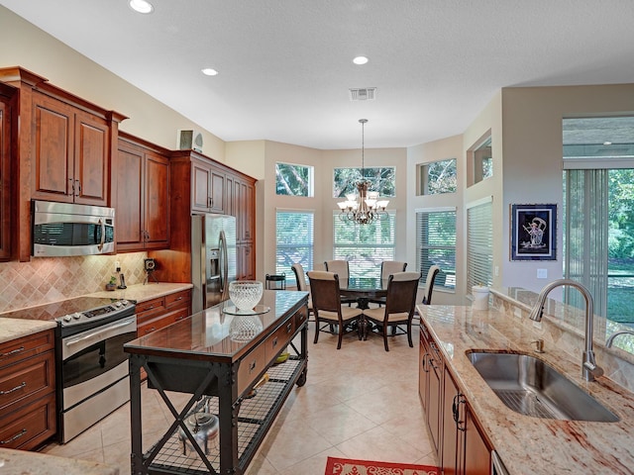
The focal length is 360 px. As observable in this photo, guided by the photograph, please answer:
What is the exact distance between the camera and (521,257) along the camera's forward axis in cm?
421

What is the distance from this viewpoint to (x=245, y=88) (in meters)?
4.22

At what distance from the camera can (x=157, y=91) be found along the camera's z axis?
4.29 metres

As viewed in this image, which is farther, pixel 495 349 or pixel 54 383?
pixel 54 383

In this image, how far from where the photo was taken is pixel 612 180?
4.65 metres

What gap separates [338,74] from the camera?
151 inches

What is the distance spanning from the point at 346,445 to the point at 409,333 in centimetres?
253

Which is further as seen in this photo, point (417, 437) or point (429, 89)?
point (429, 89)

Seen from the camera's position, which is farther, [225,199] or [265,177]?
[265,177]

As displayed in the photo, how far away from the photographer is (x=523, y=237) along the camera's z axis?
4184 mm

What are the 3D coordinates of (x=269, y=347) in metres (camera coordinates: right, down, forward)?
(-0.31, 0.73, 2.37)

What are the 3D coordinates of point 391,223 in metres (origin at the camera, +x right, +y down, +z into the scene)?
(1.47, -0.28, 7.07)

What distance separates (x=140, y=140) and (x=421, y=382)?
12.0ft

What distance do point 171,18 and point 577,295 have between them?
5443 mm

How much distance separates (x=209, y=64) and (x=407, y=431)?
12.4 feet

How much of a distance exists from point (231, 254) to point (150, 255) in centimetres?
102

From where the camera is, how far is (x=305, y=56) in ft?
11.3

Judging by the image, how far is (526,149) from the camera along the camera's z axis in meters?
4.17

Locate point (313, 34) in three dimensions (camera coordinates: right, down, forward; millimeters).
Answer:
(-29, -1727, 3061)

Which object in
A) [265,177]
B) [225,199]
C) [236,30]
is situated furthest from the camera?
[265,177]

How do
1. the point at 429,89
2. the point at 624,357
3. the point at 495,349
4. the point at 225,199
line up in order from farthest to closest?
the point at 225,199
the point at 429,89
the point at 495,349
the point at 624,357

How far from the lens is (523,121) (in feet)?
13.7

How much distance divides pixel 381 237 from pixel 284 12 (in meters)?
4.91
